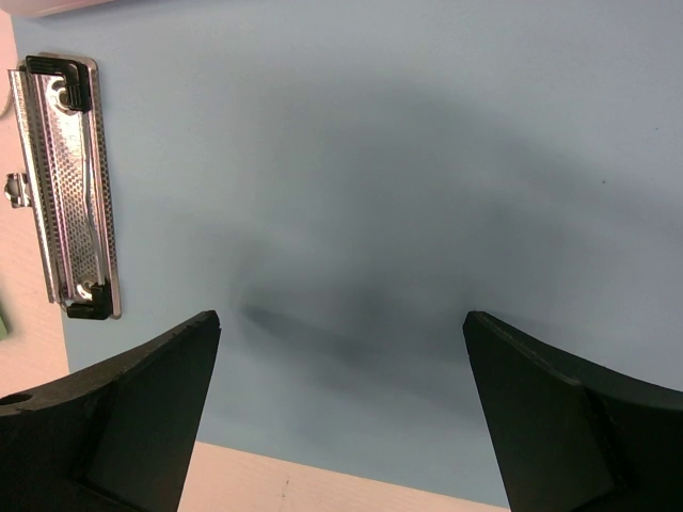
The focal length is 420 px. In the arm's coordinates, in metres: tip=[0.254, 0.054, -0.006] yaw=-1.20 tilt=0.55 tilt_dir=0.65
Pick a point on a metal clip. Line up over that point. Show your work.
Metal clip: pixel (56, 88)
Spot straight below the gripper: (345, 312)
Offset right in the image ~ -0.095 m
Offset up in the image ~ 0.081 m
Image right, in the arm's axes = (cos(yaw), sin(yaw)) = (cos(-1.20), sin(-1.20)) = (0.362, -0.932)
Image up, in the arm's axes = (-sin(yaw), cos(yaw)) = (0.932, 0.362)
Move = offset right * image right + offset up * image up = -0.095 * (0.362, -0.932) + 0.081 * (0.932, 0.362) = (0.041, 0.118) m
Target = tip + move = (0.254, 0.054) + (0.041, 0.118) = (0.295, 0.172) m
Distance to move = sqrt(0.041**2 + 0.118**2) = 0.125 m
Lined up before the move (within 0.02 m)? 0.125 >= 0.02, so no
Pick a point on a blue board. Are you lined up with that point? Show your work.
Blue board: pixel (345, 175)
Spot straight below the gripper: (345, 312)
Offset right in the image ~ 0.001 m
Offset up in the image ~ 0.051 m
Image right, in the arm's axes = (cos(yaw), sin(yaw)) = (cos(-1.20), sin(-1.20)) = (0.362, -0.932)
Image up, in the arm's axes = (-sin(yaw), cos(yaw)) = (0.932, 0.362)
Move = offset right * image right + offset up * image up = 0.001 * (0.362, -0.932) + 0.051 * (0.932, 0.362) = (0.048, 0.018) m
Target = tip + move = (0.254, 0.054) + (0.048, 0.018) = (0.302, 0.072) m
Distance to move = sqrt(0.048**2 + 0.018**2) = 0.051 m
Lined up (within 0.02 m)? 0.051 >= 0.02, so no
